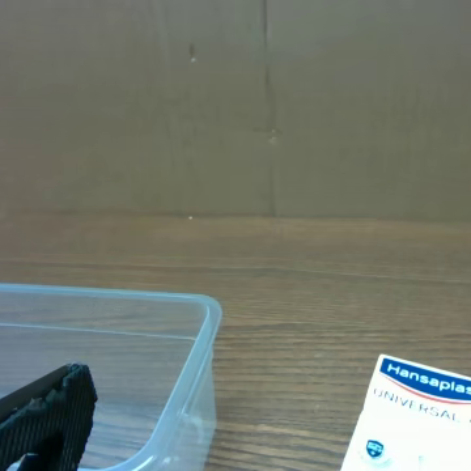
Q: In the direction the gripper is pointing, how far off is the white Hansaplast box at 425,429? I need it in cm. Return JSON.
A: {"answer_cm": 11.4}
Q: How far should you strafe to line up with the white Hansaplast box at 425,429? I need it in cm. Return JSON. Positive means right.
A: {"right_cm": 8.3}
